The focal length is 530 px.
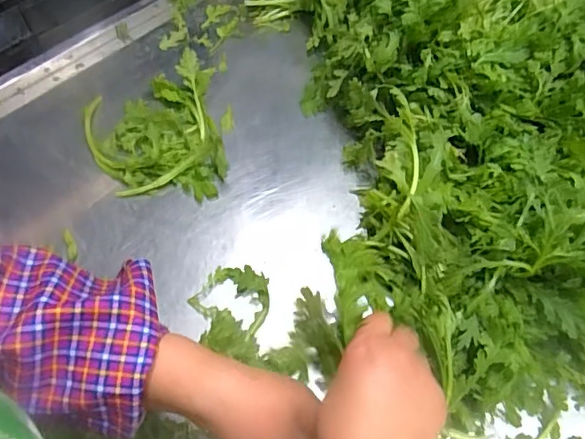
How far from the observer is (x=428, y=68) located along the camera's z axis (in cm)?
51.7

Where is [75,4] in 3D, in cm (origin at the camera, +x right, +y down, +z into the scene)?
(-28.6, -28.3, 69.0)

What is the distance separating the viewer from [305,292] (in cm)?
43.1

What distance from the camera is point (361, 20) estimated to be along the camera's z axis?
579 mm

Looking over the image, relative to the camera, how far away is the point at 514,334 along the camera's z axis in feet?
1.325

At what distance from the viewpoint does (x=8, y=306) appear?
33.6 centimetres

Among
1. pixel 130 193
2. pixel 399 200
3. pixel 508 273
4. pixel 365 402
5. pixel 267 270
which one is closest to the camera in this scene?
pixel 365 402

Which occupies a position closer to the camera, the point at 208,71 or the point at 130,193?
the point at 130,193

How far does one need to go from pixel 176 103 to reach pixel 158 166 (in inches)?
3.80

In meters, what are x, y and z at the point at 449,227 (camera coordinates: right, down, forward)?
(0.145, 0.008, 0.485)

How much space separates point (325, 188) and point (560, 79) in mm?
250

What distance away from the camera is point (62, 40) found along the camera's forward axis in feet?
2.264

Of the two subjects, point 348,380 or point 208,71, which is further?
point 208,71

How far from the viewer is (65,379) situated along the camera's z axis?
13.10 inches

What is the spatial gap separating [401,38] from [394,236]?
194mm

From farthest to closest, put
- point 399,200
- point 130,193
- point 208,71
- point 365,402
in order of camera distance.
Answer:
point 208,71
point 130,193
point 399,200
point 365,402

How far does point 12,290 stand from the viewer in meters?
0.343

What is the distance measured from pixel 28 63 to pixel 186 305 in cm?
39.8

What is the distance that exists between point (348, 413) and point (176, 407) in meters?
0.111

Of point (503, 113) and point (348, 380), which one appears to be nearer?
point (348, 380)

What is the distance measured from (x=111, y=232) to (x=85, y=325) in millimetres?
257

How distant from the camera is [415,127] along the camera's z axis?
0.507 metres

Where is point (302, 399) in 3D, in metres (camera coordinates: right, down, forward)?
(0.007, 0.126, 0.366)
